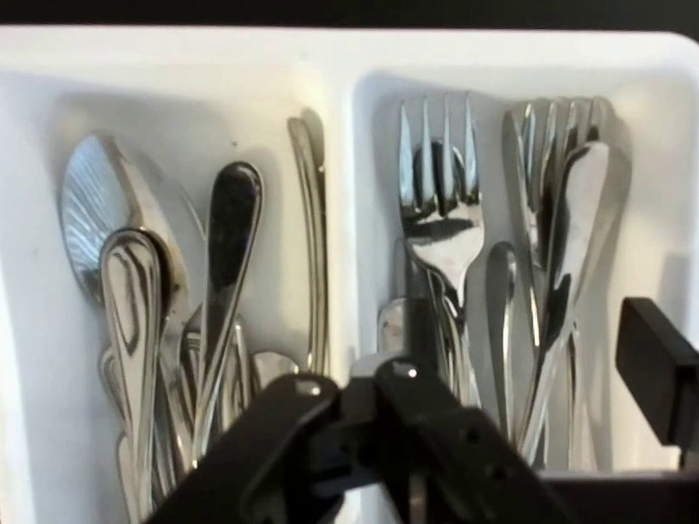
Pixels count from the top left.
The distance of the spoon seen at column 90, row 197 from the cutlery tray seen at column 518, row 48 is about 124 millimetres.
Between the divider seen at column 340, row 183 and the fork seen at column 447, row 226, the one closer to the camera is the divider.
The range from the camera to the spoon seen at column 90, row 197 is 188 millimetres.
